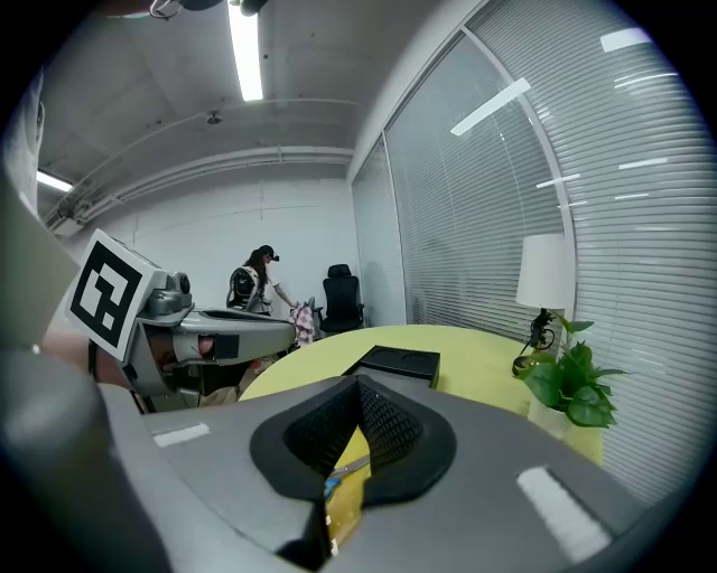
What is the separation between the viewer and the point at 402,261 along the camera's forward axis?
133.0 cm

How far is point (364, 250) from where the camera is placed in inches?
83.46

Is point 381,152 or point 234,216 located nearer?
point 381,152

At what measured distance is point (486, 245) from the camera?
25.78 inches

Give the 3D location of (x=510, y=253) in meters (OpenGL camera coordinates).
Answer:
(0.621, 0.140, -0.553)

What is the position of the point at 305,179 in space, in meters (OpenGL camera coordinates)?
(-0.823, 1.658, -2.279)

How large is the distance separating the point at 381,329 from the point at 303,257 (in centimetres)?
182.3

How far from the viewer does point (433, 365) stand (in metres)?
0.377

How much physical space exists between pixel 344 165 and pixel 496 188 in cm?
260.1

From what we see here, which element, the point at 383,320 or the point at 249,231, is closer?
the point at 383,320

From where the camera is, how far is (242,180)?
2.005 meters

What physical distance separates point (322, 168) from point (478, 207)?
254.9 cm

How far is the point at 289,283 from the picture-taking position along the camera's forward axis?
2301 millimetres

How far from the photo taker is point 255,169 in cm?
205.1

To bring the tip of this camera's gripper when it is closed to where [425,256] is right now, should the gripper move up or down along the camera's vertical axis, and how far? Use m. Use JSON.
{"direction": "up", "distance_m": 0.258}

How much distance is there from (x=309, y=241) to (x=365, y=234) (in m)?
0.855

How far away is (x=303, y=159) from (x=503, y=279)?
2.527 m

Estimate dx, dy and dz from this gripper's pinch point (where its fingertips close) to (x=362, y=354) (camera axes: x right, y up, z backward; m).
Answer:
(0.020, -0.206, -0.525)

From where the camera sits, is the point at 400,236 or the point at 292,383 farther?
the point at 400,236

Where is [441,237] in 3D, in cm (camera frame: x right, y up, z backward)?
(48.5, 29.2, -91.3)

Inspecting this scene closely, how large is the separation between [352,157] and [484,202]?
2.123m

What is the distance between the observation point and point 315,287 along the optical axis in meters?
2.396

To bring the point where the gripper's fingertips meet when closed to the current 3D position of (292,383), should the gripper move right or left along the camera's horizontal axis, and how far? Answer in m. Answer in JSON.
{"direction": "left", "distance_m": 0.196}

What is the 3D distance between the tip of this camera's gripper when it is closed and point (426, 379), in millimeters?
327

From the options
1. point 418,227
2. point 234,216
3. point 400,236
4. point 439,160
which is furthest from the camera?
point 234,216

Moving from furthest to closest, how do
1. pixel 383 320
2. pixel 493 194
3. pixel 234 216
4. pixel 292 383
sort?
1. pixel 234 216
2. pixel 383 320
3. pixel 493 194
4. pixel 292 383

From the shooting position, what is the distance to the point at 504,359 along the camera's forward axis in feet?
1.405
